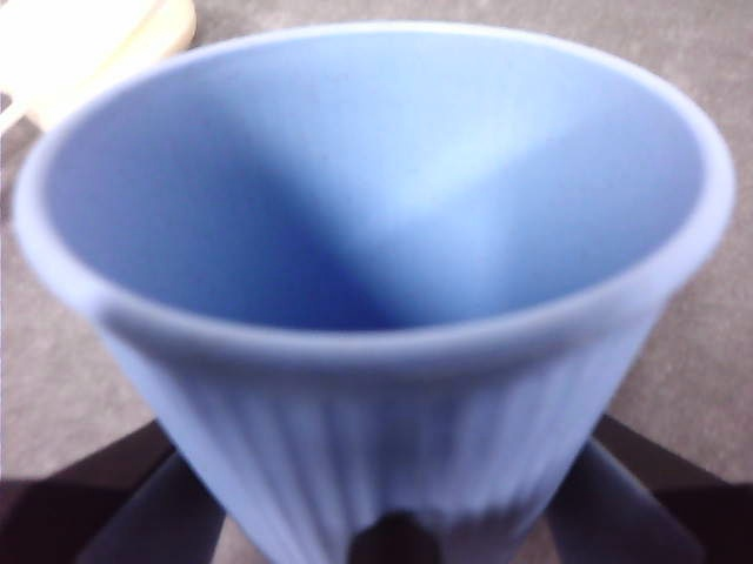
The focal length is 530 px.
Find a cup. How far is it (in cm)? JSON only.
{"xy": [378, 257], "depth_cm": 11.6}
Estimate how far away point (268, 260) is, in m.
0.107
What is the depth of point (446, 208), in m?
0.106
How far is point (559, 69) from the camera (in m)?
0.083
